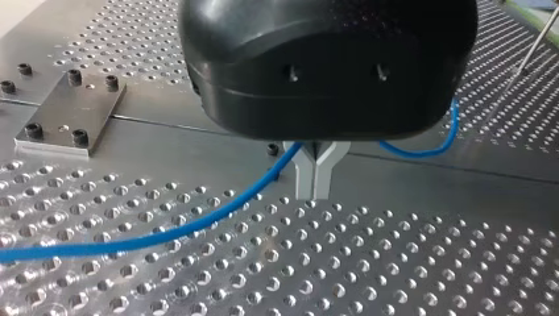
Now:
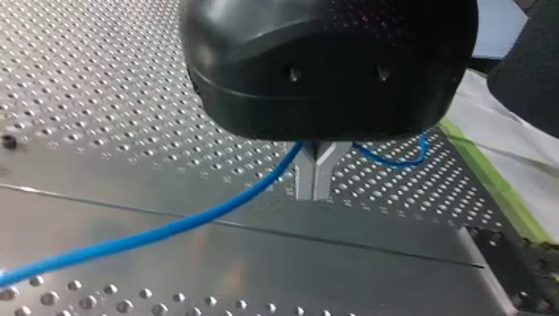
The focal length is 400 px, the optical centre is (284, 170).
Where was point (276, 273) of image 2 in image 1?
[540, 208]
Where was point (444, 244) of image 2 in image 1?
out of view
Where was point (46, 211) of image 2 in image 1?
[360, 164]
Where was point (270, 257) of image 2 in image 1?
[529, 197]
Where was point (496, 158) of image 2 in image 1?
out of view
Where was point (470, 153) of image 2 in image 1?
out of view
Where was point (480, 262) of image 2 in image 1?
out of view
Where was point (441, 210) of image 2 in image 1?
out of view
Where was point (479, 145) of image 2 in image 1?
out of view
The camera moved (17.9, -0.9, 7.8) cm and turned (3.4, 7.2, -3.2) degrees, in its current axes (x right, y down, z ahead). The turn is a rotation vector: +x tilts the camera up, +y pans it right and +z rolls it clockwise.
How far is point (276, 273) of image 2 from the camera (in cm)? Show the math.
Same point in image 1: (540, 208)
Lens distortion: small
Without the rotation = (540, 208) rotated by (-3.4, -7.2, 3.2) degrees = (473, 241)
Disparity in x = 473 - 276 = 197 px
Pixels from centre = 473 - 284 = 189 px
Depth = (focal length × move right - pixels from centre × move ahead) / disparity = (400 × 17.9 - 189 × 7.8) / 197 = (7160 - 1474.2) / 197 = 5685.8 / 197 = 28.9 cm
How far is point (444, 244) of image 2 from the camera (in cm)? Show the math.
Same point in image 1: out of view, so can't triangulate
Depth by eye ≈ 38.8 cm
